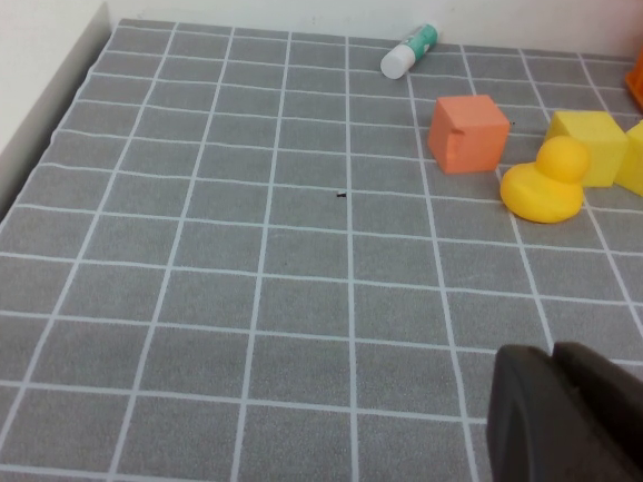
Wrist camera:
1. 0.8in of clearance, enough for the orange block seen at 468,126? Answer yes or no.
no
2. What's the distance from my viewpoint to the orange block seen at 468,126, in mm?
Depth: 421mm.
